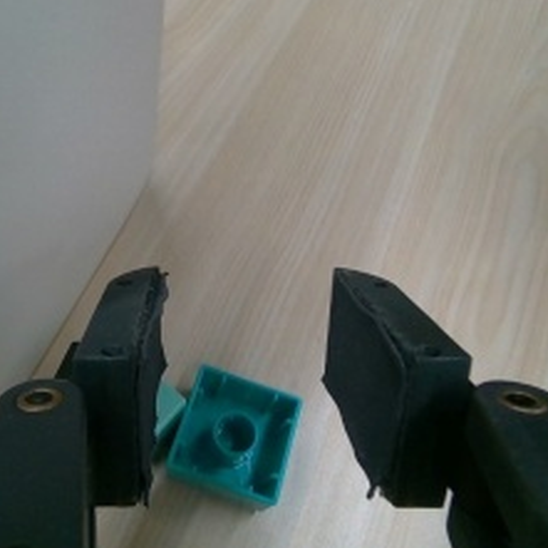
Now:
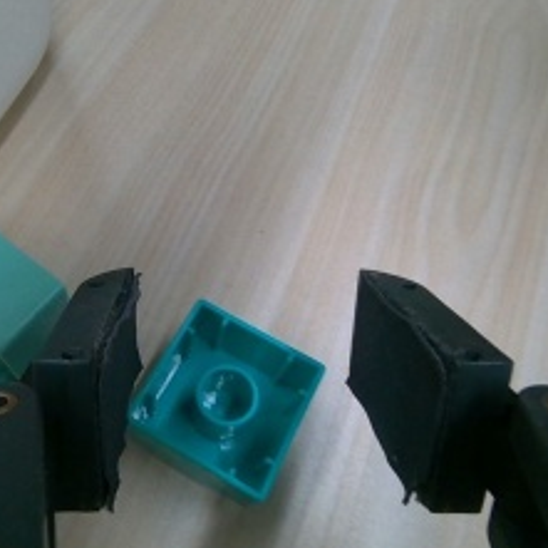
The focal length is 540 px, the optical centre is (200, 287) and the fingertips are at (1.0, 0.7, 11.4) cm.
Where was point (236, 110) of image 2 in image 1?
[297, 228]
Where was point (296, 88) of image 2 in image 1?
[345, 209]
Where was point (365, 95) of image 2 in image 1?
[402, 217]
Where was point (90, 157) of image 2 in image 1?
[178, 270]
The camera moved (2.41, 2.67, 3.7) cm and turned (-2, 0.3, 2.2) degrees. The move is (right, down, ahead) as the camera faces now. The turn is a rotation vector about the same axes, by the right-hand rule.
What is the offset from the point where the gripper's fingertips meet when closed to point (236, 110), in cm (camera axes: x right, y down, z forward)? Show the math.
Match in image 1: (297, 228)
Lens distortion: small
Corrected for the turn = (297, 228) rotated by (2, -0.3, -2.2) degrees = (292, 205)
Disparity in y = 205 - 110 = 95 px
Pixels from centre = 205 - 287 = -82 px
Depth = (focal length * move down - pixels from centre * move ahead) / disparity = (540 * 2.67 - (-82) * 3.7) / 95 = (1441.8 - (-303.4)) / 95 = 1745.2 / 95 = 18.4 cm
Right of the camera = (x - centre x) * depth / focal length = (236 - 200) * 18.4 / 540 = 1.2 cm
Down from the camera = (y - centre y) * depth / focal length = (110 - 287) * 18.4 / 540 = -6.0 cm
From the fingertips = (right, down, depth) - fingertips = (1.2, -6.0, 18.4) - (1.0, 0.7, 11.4) = (0.2, -6.7, 7.0) cm
Between the fingers? no
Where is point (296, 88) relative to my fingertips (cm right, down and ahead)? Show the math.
Match in image 1: (345, 209)
Lens distortion: small
Corrected for the turn = (345, 209) rotated by (2, -0.3, -2.2) degrees = (339, 184)
Disparity in y = 184 - 88 = 96 px
Pixels from centre = 184 - 287 = -103 px
Depth = (focal length * move down - pixels from centre * move ahead) / disparity = (540 * 2.67 - (-103) * 3.7) / 96 = (1441.8 - (-381.1)) / 96 = 1822.9 / 96 = 19.0 cm
Right of the camera = (x - centre x) * depth / focal length = (296 - 200) * 19.0 / 540 = 3.4 cm
Down from the camera = (y - centre y) * depth / focal length = (88 - 287) * 19.0 / 540 = -7.0 cm
From the fingertips = (right, down, depth) - fingertips = (3.4, -7.0, 19.0) - (1.0, 0.7, 11.4) = (2.4, -7.7, 7.6) cm
Between the fingers? no
